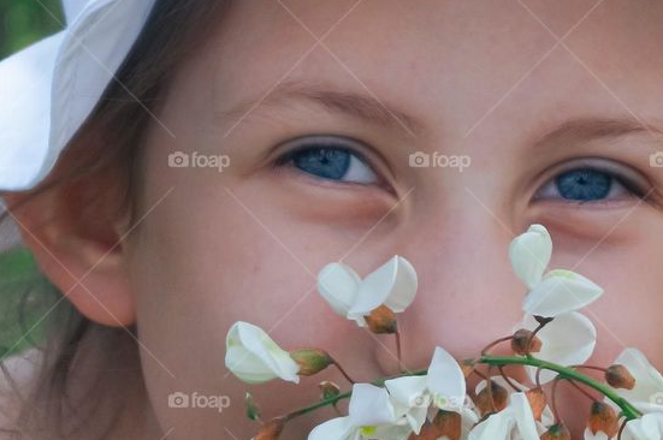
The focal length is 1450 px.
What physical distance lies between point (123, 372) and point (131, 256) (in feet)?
1.27

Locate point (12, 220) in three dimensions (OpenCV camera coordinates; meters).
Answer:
(-0.44, 0.00, 2.02)

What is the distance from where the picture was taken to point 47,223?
1892 millimetres

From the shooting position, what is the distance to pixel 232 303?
1.60 m

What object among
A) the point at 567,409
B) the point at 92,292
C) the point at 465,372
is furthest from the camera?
the point at 92,292

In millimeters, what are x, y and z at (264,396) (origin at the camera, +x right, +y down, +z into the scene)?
(-72, 190, 1577)

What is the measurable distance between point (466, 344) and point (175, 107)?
0.50m

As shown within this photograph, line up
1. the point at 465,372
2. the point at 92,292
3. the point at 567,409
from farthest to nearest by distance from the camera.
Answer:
the point at 92,292
the point at 567,409
the point at 465,372

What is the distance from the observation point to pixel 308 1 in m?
1.57

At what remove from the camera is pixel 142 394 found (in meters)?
2.14

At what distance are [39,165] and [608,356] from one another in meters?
0.66

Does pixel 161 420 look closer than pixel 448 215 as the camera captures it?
No

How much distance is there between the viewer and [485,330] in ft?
4.70

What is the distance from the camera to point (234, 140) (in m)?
1.61

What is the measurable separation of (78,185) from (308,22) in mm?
453

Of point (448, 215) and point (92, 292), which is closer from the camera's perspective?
point (448, 215)

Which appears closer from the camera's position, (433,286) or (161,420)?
(433,286)

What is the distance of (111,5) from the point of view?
1.56m

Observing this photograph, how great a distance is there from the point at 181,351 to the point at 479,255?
1.33 feet

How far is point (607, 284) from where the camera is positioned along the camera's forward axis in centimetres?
161

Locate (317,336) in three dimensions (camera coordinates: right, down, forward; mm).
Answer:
(-15, 120, 1508)

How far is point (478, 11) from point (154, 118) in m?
0.44

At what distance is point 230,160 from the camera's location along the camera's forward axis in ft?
5.30
